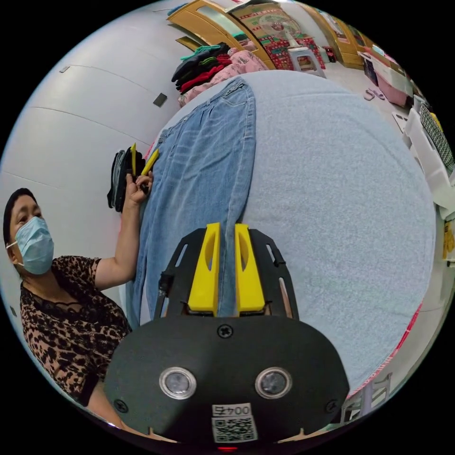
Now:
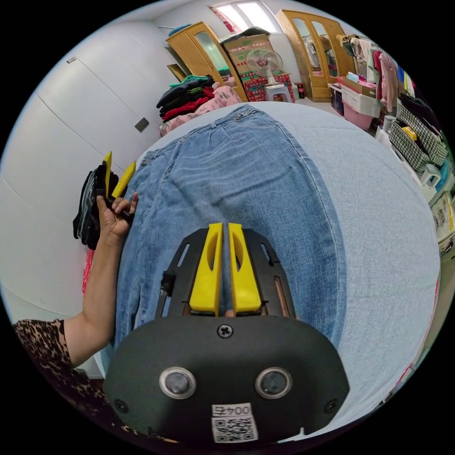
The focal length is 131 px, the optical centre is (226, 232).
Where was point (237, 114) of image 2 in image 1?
[227, 90]
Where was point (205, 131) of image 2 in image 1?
[201, 109]
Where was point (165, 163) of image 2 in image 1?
[172, 142]
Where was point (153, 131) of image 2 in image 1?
[172, 103]
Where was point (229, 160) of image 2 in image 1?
[206, 141]
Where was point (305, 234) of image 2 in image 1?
[230, 200]
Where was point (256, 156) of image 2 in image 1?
[222, 136]
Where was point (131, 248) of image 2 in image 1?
[149, 210]
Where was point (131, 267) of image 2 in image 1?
[149, 223]
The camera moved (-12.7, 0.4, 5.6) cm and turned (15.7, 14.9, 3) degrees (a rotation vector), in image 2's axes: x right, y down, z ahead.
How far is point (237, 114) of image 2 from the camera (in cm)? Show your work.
Match in image 1: (227, 90)
Lens distortion: too large to triangulate
Depth ≈ 28.3 cm
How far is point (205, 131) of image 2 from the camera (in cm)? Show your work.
Match in image 1: (201, 109)
Lens distortion: too large to triangulate
Depth ≈ 31.7 cm
